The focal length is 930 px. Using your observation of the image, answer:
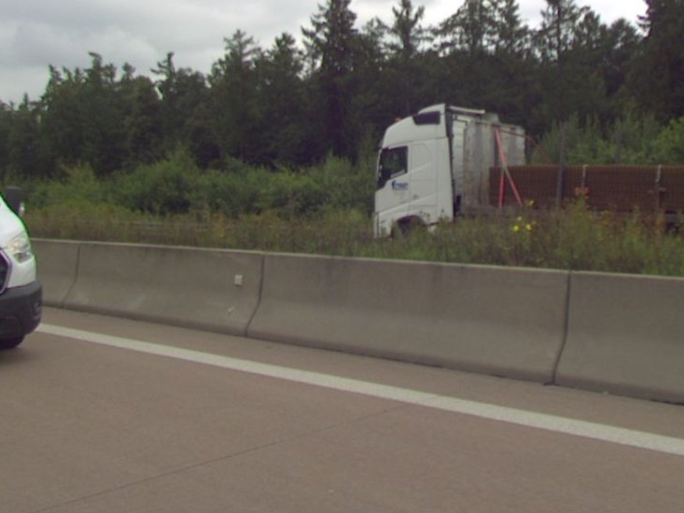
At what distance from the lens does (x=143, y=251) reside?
1084 centimetres

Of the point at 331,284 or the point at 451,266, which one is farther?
the point at 331,284

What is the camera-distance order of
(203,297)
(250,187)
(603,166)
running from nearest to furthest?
(203,297) < (603,166) < (250,187)

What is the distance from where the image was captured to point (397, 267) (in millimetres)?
8190

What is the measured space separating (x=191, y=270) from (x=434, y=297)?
10.8 ft

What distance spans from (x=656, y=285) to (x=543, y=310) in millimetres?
884

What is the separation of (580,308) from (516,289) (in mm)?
569

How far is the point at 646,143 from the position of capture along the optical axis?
1831cm

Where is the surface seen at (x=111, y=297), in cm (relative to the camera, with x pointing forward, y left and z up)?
(1112, 268, -45)

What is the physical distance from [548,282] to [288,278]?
9.62ft

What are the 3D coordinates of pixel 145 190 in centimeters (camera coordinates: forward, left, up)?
(7886, 1637, 549)

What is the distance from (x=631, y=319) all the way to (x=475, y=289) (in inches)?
54.4

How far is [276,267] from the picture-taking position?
9.24 meters

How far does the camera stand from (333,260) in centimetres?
874

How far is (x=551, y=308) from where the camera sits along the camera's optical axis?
7058mm

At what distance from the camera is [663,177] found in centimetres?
1815

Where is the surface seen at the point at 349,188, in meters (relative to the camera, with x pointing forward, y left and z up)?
(68.06, -0.65, 4.85)

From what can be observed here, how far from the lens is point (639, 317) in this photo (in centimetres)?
662

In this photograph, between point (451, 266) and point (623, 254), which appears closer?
point (623, 254)

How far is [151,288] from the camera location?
418 inches

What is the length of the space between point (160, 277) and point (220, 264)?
1.04 meters

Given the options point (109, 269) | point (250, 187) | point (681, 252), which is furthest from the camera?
point (250, 187)

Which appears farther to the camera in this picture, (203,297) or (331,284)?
(203,297)
